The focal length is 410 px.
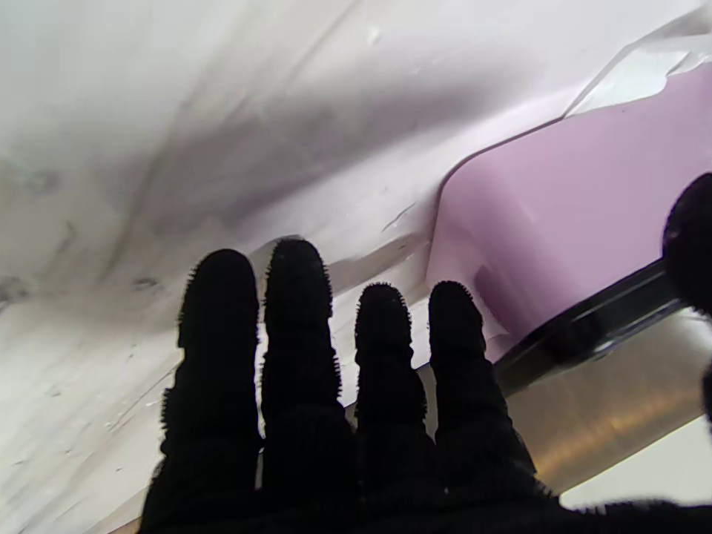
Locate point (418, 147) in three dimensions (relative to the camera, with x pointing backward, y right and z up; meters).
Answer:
(-0.124, 0.020, 0.037)

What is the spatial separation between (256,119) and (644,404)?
499 mm

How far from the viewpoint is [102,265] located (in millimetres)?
110

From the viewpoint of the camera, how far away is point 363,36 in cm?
8.5

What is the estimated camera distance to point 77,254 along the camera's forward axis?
103 mm

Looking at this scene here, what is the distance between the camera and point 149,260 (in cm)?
11.6

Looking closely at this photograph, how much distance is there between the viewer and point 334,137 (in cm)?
10.6

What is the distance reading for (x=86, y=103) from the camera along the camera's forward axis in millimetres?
75

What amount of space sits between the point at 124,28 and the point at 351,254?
10.6cm

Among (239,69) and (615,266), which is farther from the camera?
(615,266)

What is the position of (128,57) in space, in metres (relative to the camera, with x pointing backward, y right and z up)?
(-0.071, -0.038, 0.035)

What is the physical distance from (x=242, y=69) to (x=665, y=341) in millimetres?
535

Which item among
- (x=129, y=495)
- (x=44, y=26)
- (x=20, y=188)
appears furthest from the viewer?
(x=129, y=495)

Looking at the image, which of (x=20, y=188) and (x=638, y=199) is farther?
(x=638, y=199)

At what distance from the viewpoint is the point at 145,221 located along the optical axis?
0.103 metres

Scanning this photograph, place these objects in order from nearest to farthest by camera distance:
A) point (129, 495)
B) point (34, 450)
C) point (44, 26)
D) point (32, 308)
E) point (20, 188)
point (44, 26)
point (20, 188)
point (32, 308)
point (34, 450)
point (129, 495)

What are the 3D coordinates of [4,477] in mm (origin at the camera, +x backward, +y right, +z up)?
(-199, -163, -98)

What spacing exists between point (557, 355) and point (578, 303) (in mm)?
16

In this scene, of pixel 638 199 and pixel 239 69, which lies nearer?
pixel 239 69

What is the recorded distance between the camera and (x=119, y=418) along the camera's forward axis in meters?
0.199

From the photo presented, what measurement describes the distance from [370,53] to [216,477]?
88mm

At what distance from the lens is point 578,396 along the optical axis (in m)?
0.429

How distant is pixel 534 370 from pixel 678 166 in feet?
0.273
